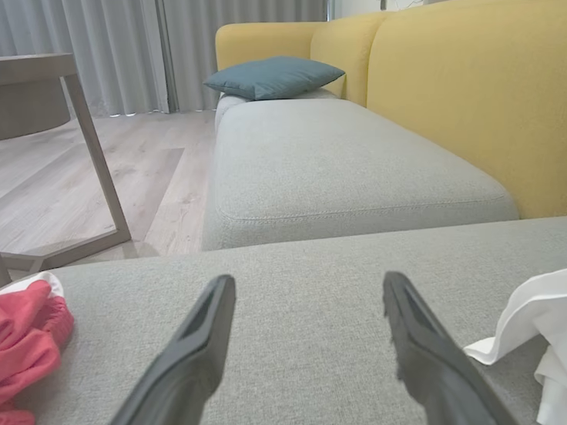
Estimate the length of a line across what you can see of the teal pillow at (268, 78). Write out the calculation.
Physical span ≈ 63.6 cm
Edge pixels: (207, 85), (341, 70)
Span in the image = sqrt((341 - 207)^2 + (85 - 70)^2) = 135 px
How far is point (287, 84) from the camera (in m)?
1.593
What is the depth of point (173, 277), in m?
0.386
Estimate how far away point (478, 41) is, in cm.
82.9
